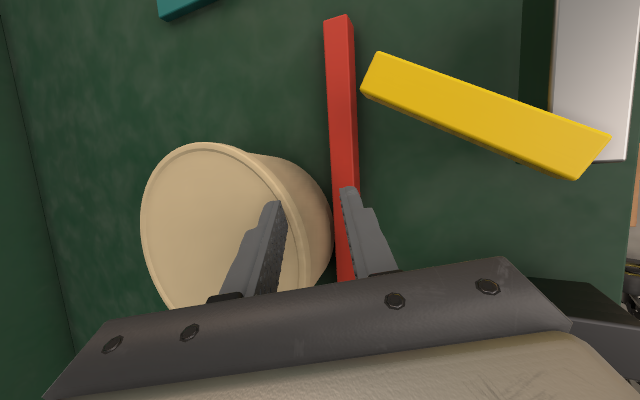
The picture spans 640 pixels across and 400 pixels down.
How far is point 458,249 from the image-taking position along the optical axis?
0.213 meters

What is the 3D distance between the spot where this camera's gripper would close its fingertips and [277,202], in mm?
22

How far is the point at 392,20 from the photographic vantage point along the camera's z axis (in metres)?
0.206

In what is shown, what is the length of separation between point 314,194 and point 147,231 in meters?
0.169

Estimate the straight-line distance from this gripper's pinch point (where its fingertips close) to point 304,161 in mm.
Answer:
116

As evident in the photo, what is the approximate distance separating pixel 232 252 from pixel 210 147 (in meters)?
0.085

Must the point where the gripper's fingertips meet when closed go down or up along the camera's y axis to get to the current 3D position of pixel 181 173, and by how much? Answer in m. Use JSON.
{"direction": "up", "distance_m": 0.027}

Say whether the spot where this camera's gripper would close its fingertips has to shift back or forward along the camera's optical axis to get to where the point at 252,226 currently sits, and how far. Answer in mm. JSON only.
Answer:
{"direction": "forward", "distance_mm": 34}

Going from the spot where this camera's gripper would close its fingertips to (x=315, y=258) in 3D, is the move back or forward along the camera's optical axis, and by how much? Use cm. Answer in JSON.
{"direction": "forward", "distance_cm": 4.9}

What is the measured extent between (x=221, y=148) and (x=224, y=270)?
10.1 centimetres

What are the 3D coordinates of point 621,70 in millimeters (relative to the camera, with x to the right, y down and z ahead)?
(134, -57, 108)

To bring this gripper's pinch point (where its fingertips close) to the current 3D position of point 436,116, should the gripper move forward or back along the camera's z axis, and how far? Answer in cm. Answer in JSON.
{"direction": "back", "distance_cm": 2.9}

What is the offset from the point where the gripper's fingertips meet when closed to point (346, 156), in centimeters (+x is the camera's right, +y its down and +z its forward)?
(2.8, -4.4, 6.5)

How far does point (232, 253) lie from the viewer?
199 millimetres

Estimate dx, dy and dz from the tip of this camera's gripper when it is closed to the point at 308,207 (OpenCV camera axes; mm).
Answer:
(-5, 2, 53)

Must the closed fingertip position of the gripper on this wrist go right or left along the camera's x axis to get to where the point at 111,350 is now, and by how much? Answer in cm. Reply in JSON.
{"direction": "left", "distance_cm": 4.7}

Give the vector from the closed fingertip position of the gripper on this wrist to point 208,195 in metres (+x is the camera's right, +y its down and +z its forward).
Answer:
(-0.087, -0.008, 0.048)

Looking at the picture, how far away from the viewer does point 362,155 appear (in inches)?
9.19

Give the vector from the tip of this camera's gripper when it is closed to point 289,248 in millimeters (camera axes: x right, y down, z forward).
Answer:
(-18, 30, 24)

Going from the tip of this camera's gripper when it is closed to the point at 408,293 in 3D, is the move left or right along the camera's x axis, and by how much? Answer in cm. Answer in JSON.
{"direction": "right", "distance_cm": 2.5}
